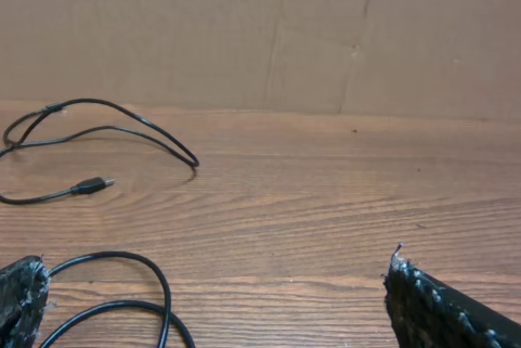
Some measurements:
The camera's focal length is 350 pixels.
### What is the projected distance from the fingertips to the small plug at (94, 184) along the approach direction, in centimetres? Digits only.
26.5

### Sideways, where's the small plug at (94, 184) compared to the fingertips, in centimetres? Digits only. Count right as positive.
-14.1

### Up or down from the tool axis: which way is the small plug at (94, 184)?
down

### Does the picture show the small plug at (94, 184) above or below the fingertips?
above

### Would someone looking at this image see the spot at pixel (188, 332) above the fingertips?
no

